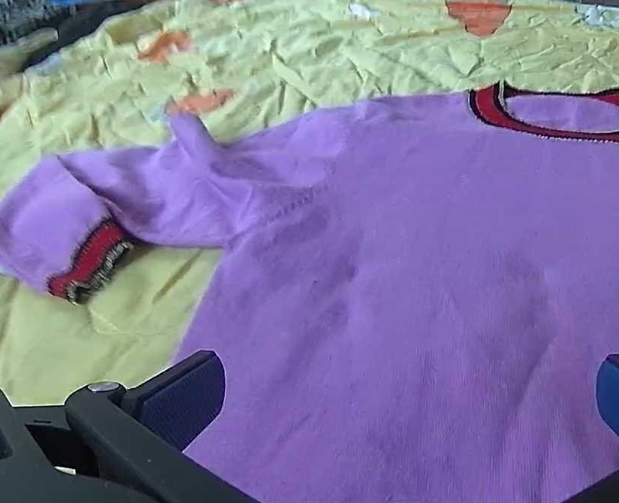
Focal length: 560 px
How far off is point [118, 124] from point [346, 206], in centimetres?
~29.3 cm
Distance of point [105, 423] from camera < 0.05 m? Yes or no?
No
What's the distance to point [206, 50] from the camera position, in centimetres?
~66.3 cm
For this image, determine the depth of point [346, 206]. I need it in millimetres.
~379 mm
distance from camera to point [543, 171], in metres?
~0.373 m
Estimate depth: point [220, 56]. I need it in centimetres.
~64.3 cm
